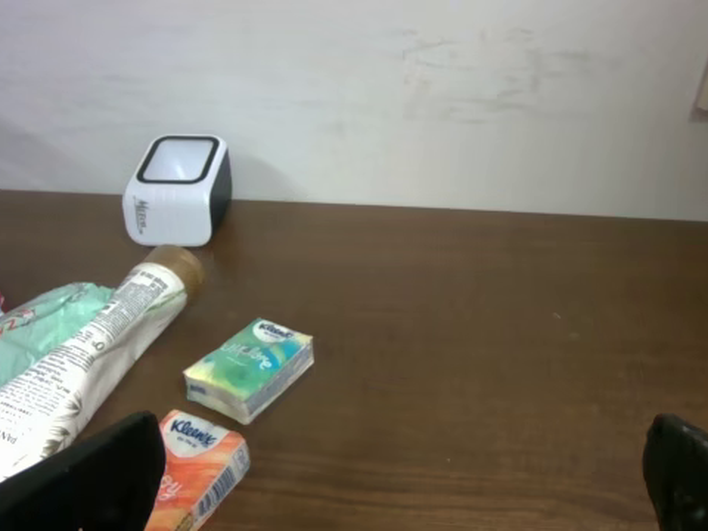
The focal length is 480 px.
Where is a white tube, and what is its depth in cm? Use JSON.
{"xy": [27, 421], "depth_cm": 26.5}
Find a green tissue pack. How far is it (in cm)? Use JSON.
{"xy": [236, 381], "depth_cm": 30.4}
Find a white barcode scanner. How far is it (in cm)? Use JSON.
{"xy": [177, 193], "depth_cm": 48.9}
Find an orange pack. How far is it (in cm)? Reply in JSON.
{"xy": [207, 450], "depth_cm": 26.3}
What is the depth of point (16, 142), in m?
0.608
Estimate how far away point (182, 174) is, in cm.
51.2
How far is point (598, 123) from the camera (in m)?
0.574
